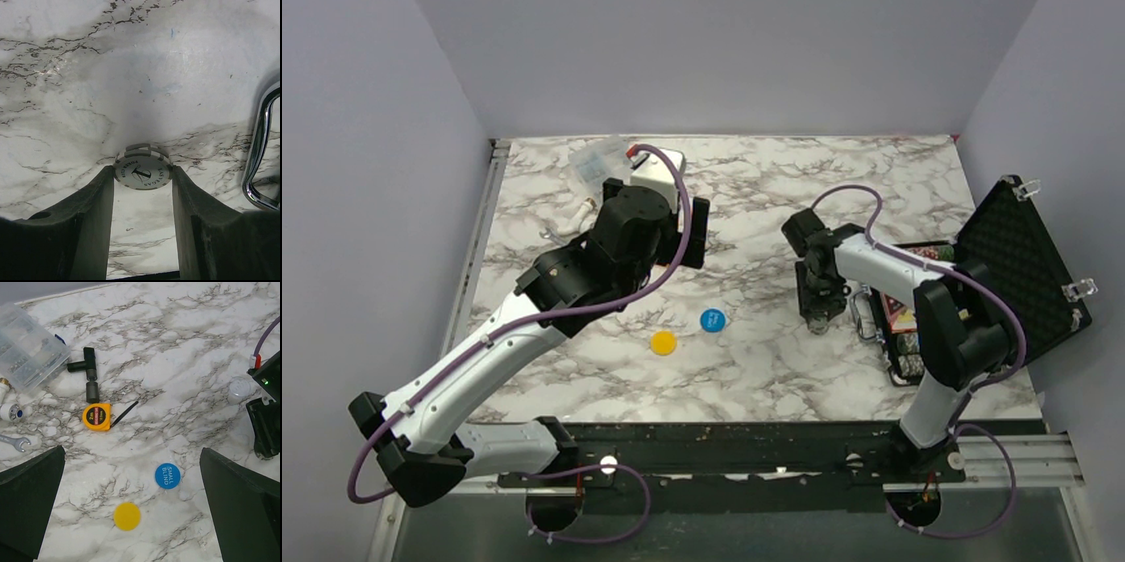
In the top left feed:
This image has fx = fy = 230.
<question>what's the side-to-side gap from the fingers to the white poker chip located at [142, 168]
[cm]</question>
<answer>Left 0.1cm.</answer>
